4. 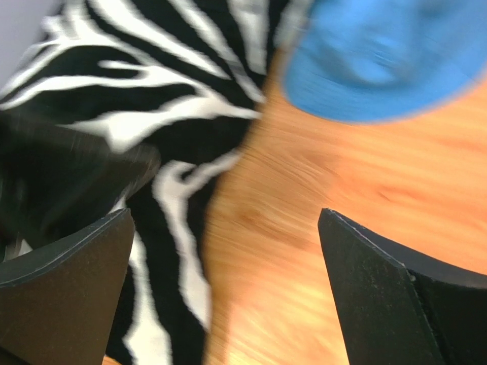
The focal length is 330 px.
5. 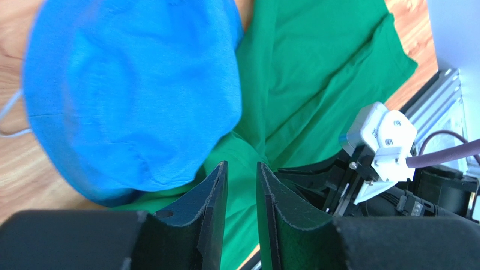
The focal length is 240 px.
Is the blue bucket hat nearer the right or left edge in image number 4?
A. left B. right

B.

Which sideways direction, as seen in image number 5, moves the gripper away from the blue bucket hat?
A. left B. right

B.

